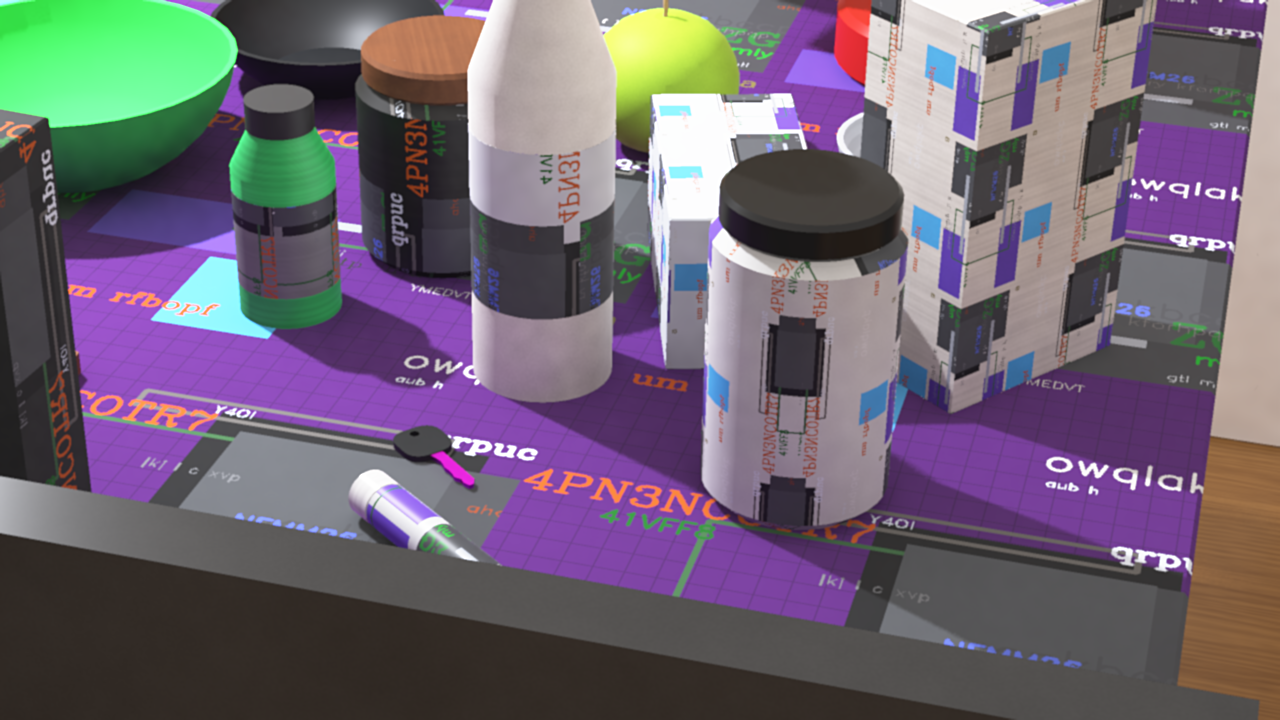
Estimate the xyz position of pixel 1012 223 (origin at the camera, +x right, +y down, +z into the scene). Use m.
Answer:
(0.153, -0.056, 0.976)

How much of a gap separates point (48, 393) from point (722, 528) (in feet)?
0.854

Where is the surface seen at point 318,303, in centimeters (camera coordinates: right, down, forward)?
(-14.3, -2.5, 105.7)

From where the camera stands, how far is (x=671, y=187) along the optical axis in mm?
1021

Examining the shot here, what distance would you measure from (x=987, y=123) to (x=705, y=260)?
5.42 inches

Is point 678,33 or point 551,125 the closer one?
point 551,125

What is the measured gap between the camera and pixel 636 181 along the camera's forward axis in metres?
1.194

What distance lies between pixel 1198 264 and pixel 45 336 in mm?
554

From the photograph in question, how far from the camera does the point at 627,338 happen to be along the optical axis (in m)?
1.055

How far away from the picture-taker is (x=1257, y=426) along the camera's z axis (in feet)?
7.904

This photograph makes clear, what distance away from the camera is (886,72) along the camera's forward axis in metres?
0.971

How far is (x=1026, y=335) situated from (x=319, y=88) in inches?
16.71

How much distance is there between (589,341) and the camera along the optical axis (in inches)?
39.41

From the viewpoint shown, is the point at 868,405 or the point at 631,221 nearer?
the point at 868,405

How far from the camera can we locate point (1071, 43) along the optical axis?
0.952 meters

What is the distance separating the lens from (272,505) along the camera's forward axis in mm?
935

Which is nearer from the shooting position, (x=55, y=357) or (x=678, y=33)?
(x=55, y=357)

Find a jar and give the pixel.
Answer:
(802, 337)
